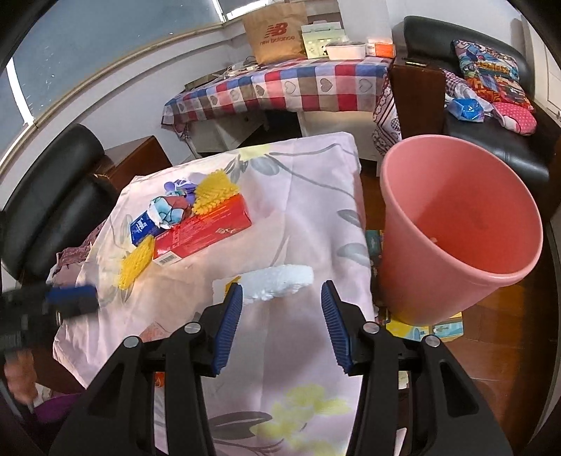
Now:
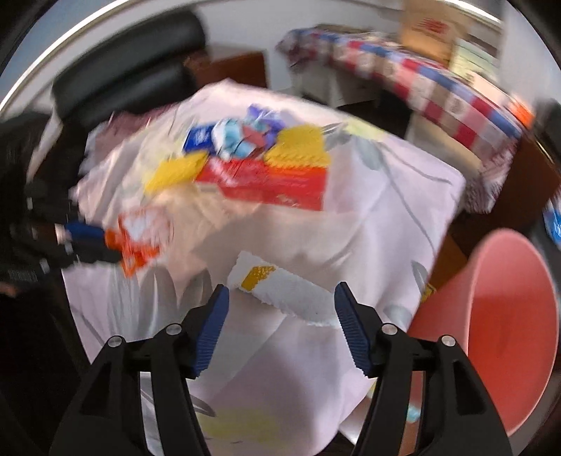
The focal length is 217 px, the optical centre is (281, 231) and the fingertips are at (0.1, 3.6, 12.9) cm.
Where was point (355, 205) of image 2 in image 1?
[275, 205]
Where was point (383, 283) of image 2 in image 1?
[326, 241]
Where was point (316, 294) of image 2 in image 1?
[284, 269]
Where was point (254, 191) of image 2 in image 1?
[199, 240]
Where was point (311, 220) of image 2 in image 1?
[249, 234]
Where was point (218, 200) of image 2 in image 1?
[178, 263]
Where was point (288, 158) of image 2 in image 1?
[208, 202]
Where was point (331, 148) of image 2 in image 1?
[238, 178]
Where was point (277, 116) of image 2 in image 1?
[188, 181]
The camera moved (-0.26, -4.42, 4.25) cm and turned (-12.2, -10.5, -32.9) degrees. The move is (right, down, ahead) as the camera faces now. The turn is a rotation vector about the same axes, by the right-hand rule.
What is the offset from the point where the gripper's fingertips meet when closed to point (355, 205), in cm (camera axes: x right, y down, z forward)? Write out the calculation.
In image 1: (275, 205)
Lens distortion: small
Without the rotation = (275, 205) rotated by (12.2, 10.5, 32.9) degrees = (343, 170)
Parallax in y = 170 - 205 = -35 px
Pixels from centre = 170 - 231 = -61 px
Depth = (focal length * move down - pixels from centre * move ahead) / parallax = (217 * (-4.42) - (-61) * 4.25) / (-35) = (-959.14 - (-259.25)) / (-35) = -699.89 / (-35) = 20.0 cm
Right of the camera ~ 7.2 cm
Down from the camera ~ -2.5 cm
From the fingertips = (right, down, depth) - fingertips = (7.2, -2.5, 20.0) - (0.1, 3.6, 12.9) = (7.1, -6.1, 7.1) cm
Is that point where the fingertips would close? no
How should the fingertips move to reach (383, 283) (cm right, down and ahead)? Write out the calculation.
In image 1: (326, 241)
Lens distortion: too large to triangulate
Depth by eye ~ 16.4 cm
Right of the camera ~ 8.6 cm
Down from the camera ~ 4.4 cm
From the fingertips = (right, down, depth) - fingertips = (8.6, 4.4, 16.4) - (0.1, 3.6, 12.9) = (8.5, 0.8, 3.5) cm
Is that point where the fingertips would close? no
